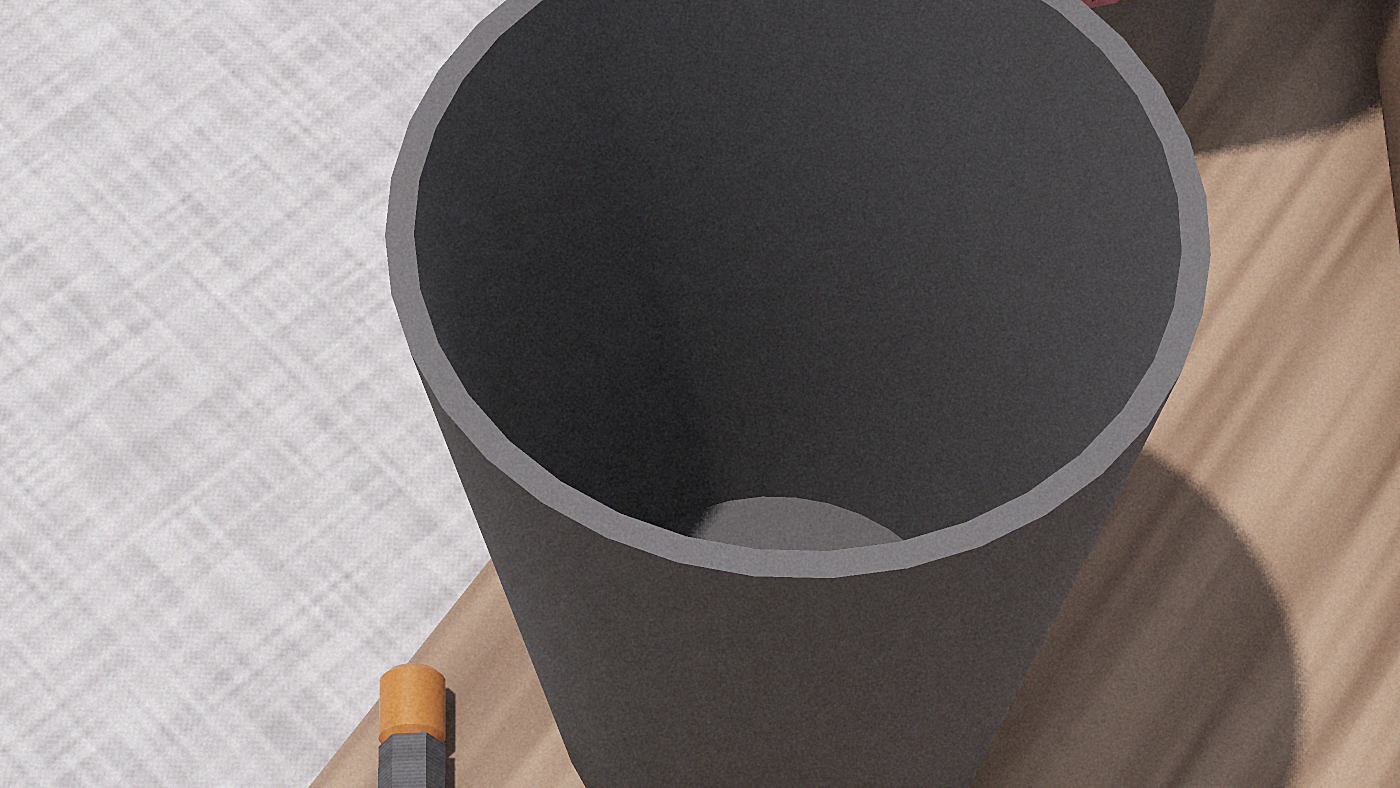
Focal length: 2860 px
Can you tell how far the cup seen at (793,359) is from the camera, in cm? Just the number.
37.8
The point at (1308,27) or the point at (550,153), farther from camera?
point at (1308,27)
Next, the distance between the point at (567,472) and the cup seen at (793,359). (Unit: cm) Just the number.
3.4
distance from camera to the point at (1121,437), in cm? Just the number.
28.4
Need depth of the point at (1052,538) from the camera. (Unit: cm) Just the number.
28.9
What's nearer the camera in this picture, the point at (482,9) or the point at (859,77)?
point at (859,77)
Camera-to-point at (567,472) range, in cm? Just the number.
37.0
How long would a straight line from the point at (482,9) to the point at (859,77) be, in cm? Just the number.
13.3
